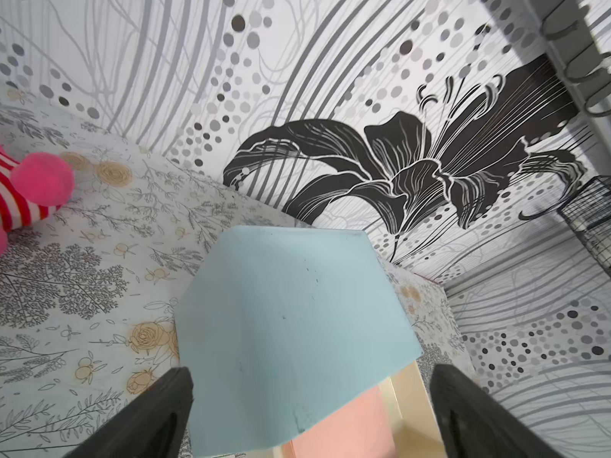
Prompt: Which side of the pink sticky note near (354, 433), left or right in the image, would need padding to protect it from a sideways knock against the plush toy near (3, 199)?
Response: left

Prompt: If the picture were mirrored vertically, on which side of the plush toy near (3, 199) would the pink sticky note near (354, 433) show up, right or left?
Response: right

